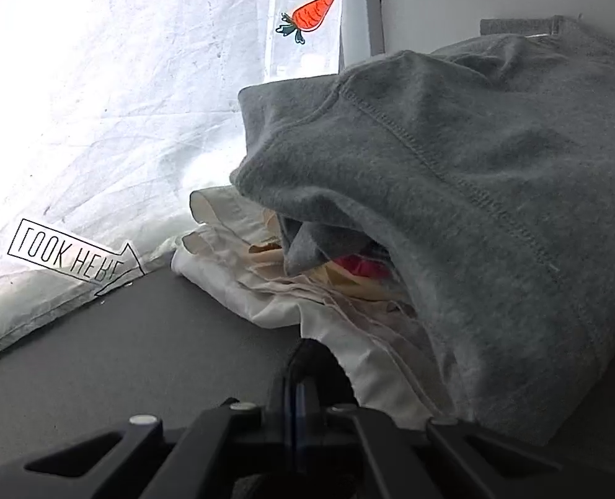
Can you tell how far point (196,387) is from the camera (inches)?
I'd say 11.8 in.
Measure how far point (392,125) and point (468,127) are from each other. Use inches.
roughly 1.3 in
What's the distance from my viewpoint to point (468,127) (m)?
Point (468,127) sits about 0.182 m away.
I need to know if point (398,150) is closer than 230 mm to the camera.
yes
